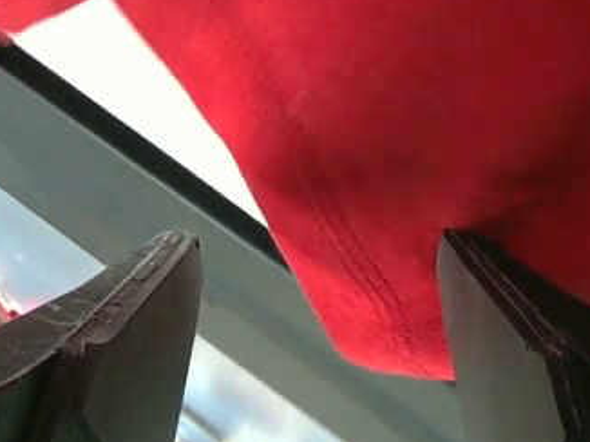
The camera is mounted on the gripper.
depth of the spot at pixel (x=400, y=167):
136 millimetres
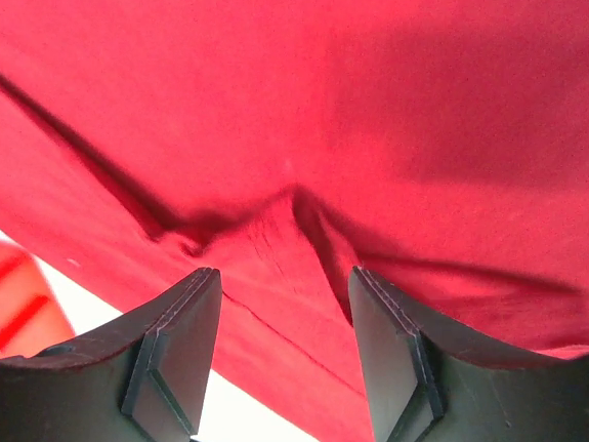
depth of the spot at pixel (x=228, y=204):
211 millimetres
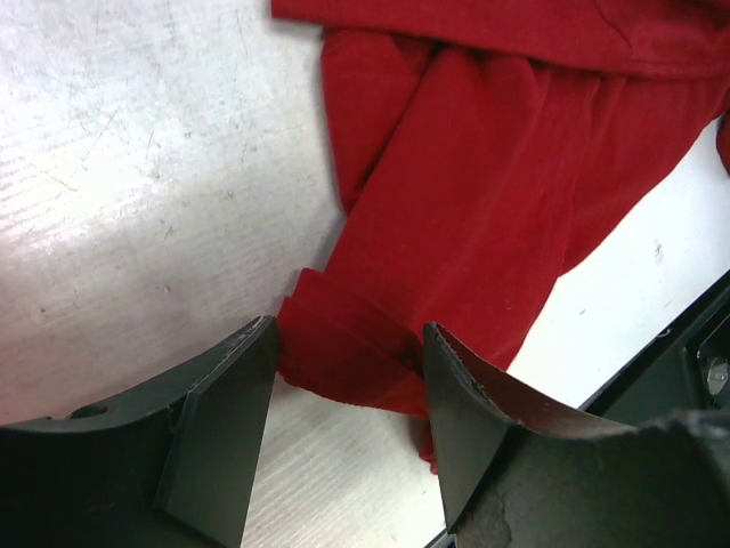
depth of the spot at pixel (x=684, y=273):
325 millimetres
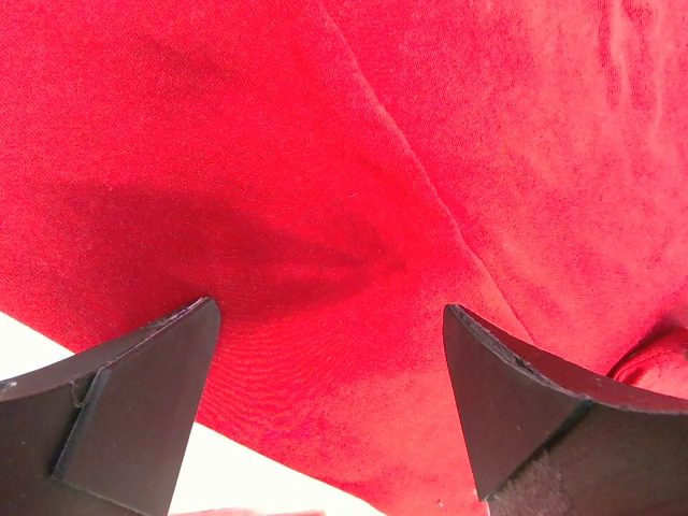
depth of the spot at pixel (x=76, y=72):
113 millimetres
